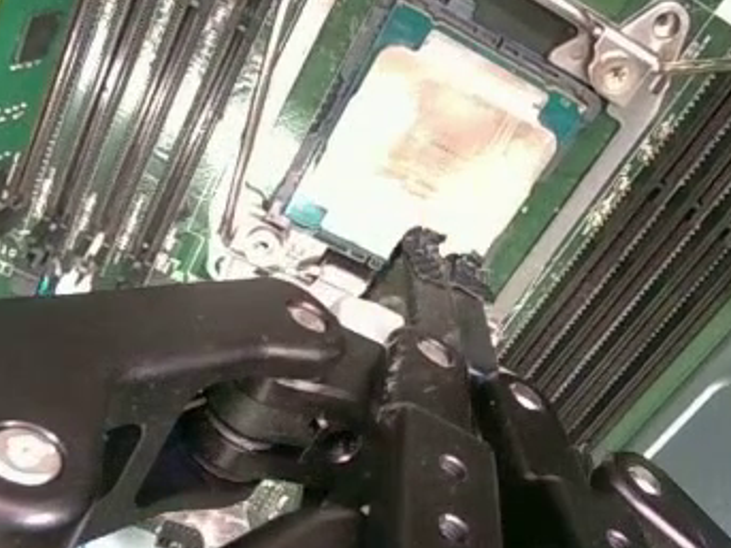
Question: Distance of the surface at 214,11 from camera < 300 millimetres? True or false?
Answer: true

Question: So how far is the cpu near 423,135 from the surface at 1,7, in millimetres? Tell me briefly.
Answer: The distance is about 82 millimetres.

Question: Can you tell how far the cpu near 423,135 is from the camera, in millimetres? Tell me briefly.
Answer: Roughly 179 millimetres.

